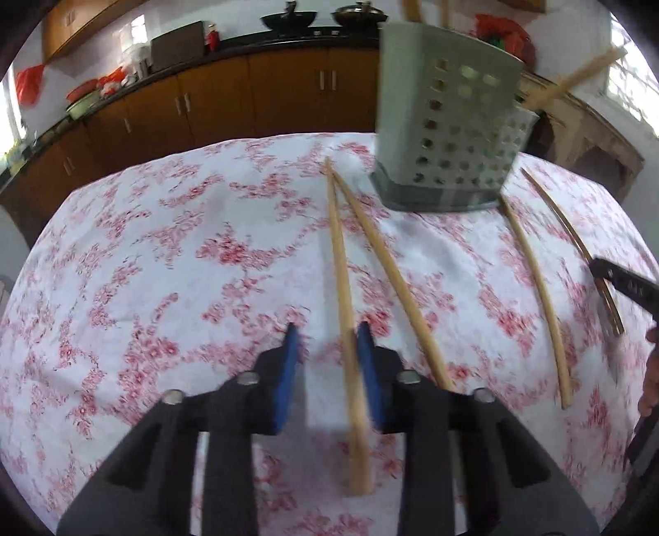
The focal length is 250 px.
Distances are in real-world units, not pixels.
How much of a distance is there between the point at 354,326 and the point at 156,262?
0.154 m

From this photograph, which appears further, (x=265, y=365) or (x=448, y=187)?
(x=448, y=187)

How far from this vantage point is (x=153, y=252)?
0.168 metres

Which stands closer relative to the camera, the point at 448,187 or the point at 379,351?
the point at 379,351

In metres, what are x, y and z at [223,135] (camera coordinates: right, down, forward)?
(-0.574, -0.728, 1.160)

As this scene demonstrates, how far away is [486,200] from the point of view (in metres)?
0.195

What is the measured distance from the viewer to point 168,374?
0.112m

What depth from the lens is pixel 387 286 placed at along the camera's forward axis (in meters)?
0.149

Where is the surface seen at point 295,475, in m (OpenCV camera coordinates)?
(-0.015, 0.093, 0.086)

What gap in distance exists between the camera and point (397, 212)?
193 mm

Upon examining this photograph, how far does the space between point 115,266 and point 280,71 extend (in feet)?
4.010

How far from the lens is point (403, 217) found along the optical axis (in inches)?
7.45

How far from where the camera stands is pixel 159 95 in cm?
86.9

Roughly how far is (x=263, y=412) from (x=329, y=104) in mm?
1363

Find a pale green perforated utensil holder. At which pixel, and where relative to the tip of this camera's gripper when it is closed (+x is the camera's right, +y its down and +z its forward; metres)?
[449,135], offset (0.083, -0.127, 0.012)

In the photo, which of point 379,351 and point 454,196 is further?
point 454,196

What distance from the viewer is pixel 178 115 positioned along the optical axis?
994mm

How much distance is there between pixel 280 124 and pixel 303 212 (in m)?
1.231
